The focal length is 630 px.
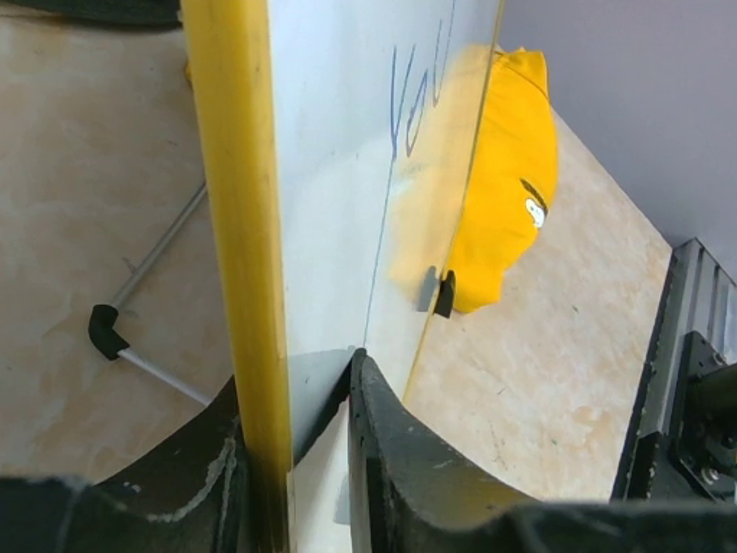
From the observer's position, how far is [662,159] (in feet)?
2.656

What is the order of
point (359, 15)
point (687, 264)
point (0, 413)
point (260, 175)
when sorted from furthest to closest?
point (687, 264) → point (0, 413) → point (359, 15) → point (260, 175)

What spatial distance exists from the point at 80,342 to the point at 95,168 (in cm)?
9.9

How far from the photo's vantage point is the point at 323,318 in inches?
4.13

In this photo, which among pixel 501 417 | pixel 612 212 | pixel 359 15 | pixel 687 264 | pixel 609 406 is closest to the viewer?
pixel 359 15

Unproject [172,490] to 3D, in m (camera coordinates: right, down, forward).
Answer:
(-0.023, 0.025, 0.071)

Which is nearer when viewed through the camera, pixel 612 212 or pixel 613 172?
pixel 612 212

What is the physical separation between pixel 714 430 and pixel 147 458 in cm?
58.4

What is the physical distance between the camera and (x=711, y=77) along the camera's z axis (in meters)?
0.746

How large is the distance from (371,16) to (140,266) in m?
0.229

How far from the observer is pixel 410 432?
99 mm

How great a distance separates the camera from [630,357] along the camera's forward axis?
0.569 metres

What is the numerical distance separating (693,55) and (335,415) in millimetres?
770

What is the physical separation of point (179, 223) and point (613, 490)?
350mm

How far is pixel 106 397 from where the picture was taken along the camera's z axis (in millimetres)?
253

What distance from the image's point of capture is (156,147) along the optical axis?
1.119ft

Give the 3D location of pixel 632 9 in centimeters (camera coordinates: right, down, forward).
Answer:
(29.9, -30.5, 74.8)

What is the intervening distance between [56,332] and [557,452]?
12.98 inches

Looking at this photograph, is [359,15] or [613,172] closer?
[359,15]

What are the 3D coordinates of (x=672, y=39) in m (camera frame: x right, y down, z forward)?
(0.342, -0.268, 0.746)

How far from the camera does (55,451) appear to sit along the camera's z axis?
0.229 metres

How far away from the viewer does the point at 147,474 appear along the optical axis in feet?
0.256

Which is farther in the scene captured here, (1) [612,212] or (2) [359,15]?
(1) [612,212]
